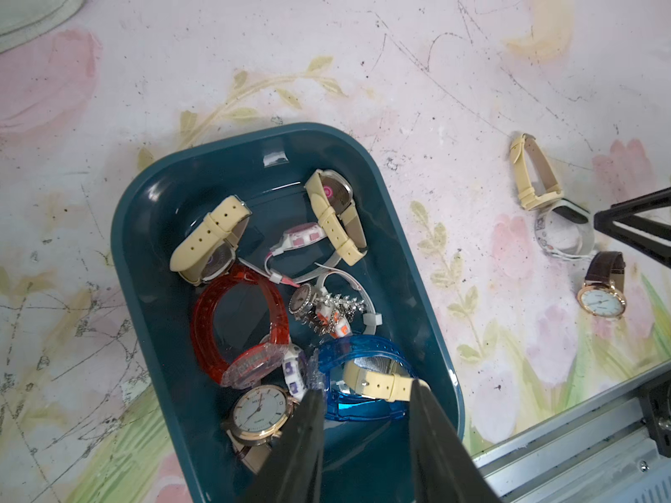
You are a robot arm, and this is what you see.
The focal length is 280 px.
Q1. To slide the cream-strapped watch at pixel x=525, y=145 away from the centre of the photo, which side of it should I push, left or right?
A1. left

Q2. Moving the cream-strapped watch away from the photo's centre by pulling: which side is the puller on, right or left?
A2. right

